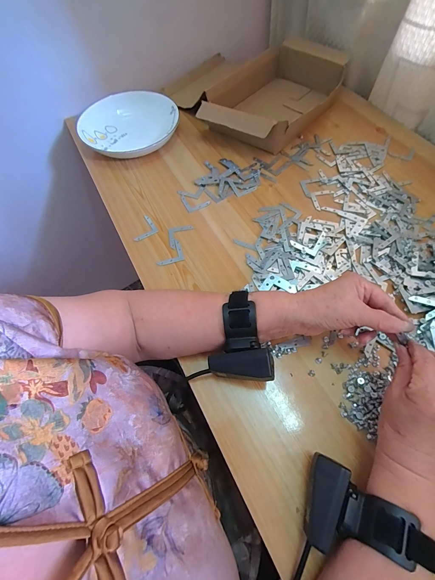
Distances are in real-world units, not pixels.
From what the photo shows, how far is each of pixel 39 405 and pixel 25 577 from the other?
7.6 cm

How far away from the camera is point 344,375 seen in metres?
0.321

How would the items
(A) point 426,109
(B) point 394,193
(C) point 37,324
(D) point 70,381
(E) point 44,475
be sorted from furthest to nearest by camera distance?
(A) point 426,109, (B) point 394,193, (C) point 37,324, (D) point 70,381, (E) point 44,475

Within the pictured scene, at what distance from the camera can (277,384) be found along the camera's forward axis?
0.321 m

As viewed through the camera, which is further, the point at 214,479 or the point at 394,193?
the point at 394,193

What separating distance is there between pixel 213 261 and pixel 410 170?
40.7 cm

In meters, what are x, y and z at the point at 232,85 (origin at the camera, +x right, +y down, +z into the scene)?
(0.032, -0.448, 0.584)

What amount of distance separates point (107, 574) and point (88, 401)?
8.9cm

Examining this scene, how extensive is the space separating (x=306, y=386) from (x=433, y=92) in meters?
0.599

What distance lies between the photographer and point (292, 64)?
2.128 feet

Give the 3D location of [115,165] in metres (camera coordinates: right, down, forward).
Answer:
(-0.199, -0.244, 0.524)

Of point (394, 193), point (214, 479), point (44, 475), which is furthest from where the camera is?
point (394, 193)

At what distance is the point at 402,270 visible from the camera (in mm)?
381

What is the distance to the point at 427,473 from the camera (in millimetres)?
223

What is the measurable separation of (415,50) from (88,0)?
0.532 meters

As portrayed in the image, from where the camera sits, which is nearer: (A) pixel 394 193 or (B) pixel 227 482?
(B) pixel 227 482

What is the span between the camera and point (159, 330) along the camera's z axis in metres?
0.298

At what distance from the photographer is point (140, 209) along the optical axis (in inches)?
18.23

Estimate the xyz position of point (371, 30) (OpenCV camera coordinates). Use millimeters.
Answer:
(324, -548, 565)

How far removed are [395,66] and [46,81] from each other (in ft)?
2.346

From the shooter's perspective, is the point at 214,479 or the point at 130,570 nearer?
the point at 130,570

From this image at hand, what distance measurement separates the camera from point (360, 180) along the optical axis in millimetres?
480

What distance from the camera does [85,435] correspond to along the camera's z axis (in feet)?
0.555
